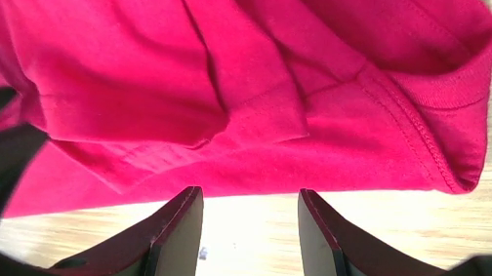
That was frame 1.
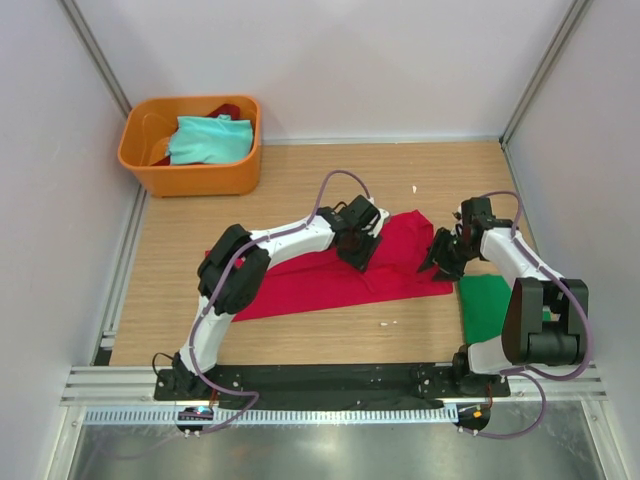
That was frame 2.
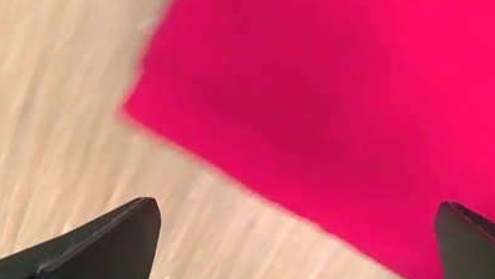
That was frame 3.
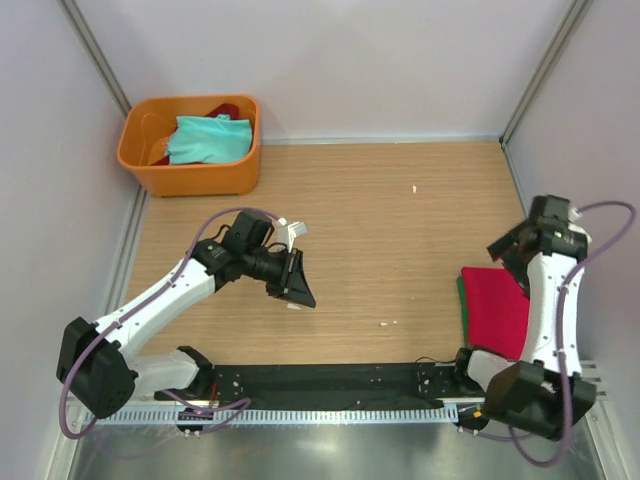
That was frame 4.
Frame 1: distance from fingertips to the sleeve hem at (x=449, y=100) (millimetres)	79
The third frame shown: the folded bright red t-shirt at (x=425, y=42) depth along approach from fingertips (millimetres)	130
